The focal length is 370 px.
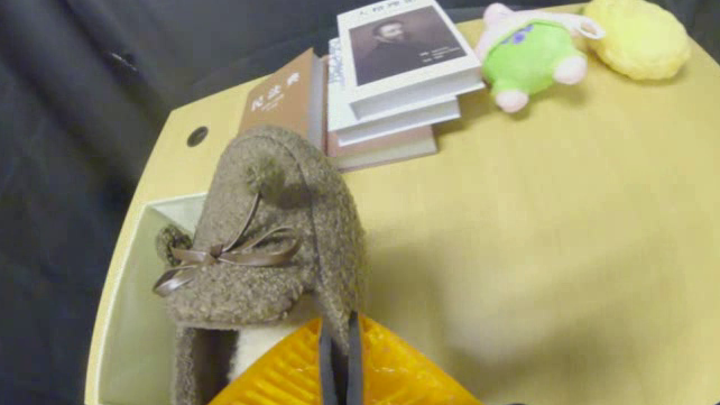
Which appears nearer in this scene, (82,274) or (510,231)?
(510,231)

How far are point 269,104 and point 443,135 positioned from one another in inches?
11.22

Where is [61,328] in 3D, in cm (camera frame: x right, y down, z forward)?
(-71.6, 36.9, 62.1)

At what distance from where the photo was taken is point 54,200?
2.165ft

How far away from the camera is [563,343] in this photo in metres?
0.298

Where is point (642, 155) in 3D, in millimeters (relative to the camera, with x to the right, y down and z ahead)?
(355, -60, 359)

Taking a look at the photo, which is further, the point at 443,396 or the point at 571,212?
the point at 571,212

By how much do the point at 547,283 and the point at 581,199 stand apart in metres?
0.119

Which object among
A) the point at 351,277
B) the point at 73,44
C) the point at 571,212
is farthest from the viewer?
the point at 73,44

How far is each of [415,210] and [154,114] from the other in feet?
2.907

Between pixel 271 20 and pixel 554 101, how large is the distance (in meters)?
0.672

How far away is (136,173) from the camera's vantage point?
2.915ft

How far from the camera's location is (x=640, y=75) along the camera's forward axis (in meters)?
0.381

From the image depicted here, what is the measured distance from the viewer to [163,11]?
2.339 feet

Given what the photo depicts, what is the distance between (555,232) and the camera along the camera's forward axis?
14.18 inches

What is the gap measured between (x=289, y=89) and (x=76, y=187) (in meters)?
0.643

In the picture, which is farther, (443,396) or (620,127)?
(620,127)

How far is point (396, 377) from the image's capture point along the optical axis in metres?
0.103

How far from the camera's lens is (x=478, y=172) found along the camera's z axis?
435 mm

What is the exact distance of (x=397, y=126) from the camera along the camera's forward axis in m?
0.451

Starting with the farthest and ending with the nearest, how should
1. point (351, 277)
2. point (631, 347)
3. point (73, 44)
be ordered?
point (73, 44), point (631, 347), point (351, 277)

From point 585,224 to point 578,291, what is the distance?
0.279 ft

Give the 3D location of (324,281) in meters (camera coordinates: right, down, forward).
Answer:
(-0.014, 0.037, 0.146)
